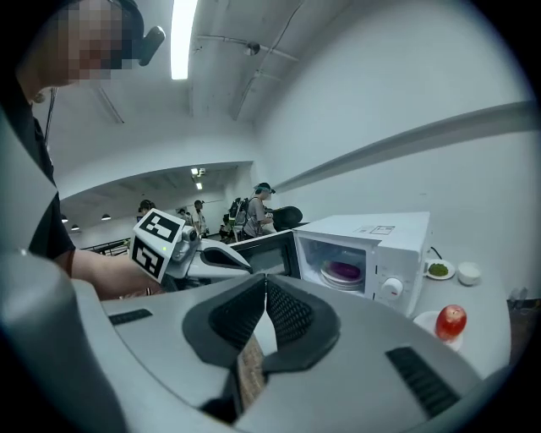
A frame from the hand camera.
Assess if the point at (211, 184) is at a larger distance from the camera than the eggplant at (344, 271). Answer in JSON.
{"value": true}
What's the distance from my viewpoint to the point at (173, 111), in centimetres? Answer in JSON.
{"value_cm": 185.3}
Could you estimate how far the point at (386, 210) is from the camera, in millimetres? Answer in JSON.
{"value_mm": 961}
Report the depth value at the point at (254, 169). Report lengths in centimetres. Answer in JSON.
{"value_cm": 274.7}
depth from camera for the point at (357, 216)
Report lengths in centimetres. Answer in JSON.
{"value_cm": 46.3}
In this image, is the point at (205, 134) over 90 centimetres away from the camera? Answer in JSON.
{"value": true}
